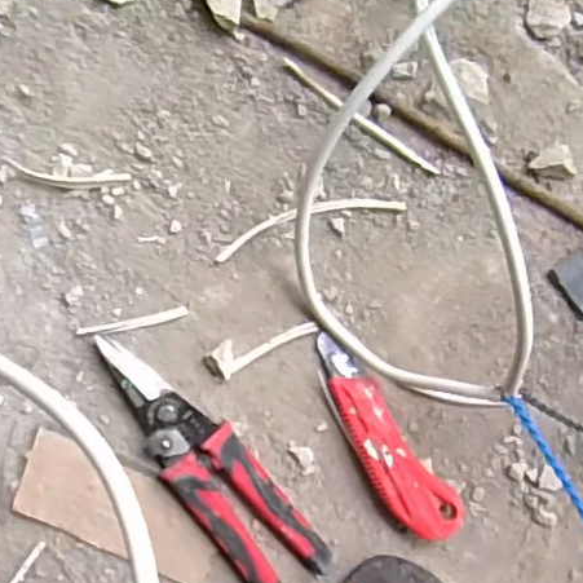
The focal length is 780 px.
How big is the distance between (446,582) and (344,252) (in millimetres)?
242

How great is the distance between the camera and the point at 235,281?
520mm

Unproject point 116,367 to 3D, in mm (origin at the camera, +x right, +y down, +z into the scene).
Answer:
(-113, 50, 504)

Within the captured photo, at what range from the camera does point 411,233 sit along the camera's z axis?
54.2cm

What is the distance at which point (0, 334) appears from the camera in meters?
0.505

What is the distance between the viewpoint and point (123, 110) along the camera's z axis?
20.24 inches

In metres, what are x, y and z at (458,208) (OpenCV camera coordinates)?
(0.117, -0.057, 0.548)

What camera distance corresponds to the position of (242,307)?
0.523 meters

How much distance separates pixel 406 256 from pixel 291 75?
14.4 centimetres

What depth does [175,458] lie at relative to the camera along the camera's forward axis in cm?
51.0

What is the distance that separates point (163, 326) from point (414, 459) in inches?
7.54

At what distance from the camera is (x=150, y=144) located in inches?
20.35

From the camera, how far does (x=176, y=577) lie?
51.8 cm

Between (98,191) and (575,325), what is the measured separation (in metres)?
0.343

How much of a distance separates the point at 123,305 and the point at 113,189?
76 mm

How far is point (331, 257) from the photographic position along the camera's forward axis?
0.534 metres

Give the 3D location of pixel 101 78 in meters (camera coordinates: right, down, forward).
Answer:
(-0.123, -0.137, 0.512)

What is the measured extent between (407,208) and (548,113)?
12.1cm
